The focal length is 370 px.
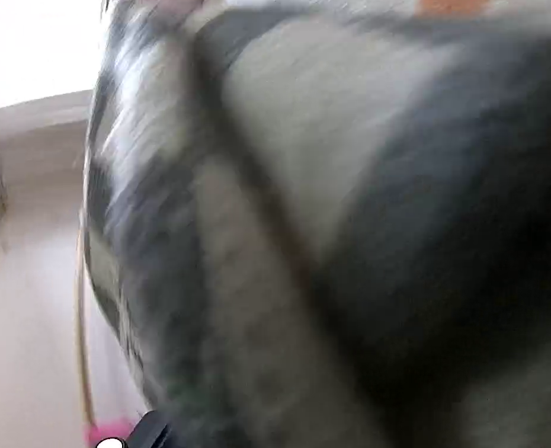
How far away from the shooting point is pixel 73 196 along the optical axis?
2.998 m

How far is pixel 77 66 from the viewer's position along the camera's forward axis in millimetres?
2525

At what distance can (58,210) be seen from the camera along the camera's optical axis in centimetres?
301.5

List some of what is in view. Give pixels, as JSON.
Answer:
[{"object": "sweater", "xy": [406, 245]}]

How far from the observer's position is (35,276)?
255.9cm

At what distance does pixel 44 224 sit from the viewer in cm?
300.6

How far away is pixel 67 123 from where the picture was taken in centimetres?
269.6

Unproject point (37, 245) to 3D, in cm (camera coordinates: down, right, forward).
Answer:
(9.8, -218.0, 280.7)

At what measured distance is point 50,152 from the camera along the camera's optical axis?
267.1 cm

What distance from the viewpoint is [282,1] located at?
0.189 metres
